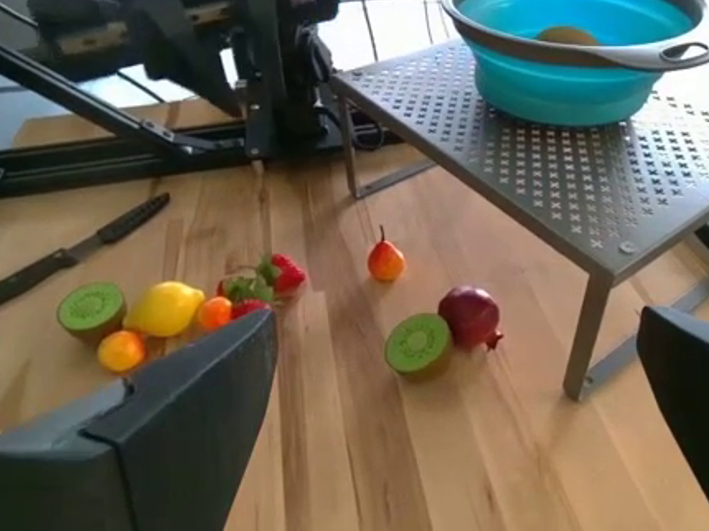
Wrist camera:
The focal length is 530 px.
Q: You're looking through the wrist camera. How would you move to aim straight at the bowl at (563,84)? Report lengths in millimetres. A rough figure will do.
A: right 86 / up 23
Q: You're looking through the wrist camera. How would you move to aim straight at the orange fruit at (122,350)? Report lengths in millimetres. A rough figure will do.
A: left 232 / down 166
Q: In image terms, is the perforated metal rack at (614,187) left of the end effector? True or false?
A: false
Q: I'd like the distance from the camera to the pomegranate. Report lengths in millimetres. A rough figure will do. Just the number.
A: 402
Q: How far does the perforated metal rack lie from the point of view of this shot? Report lengths in millimetres. A rough figure will do. Just the number.
A: 355
Q: Going 190 mm along the direction the fingers point: short of the orange fruit at (122,350) still? True or false?
A: true
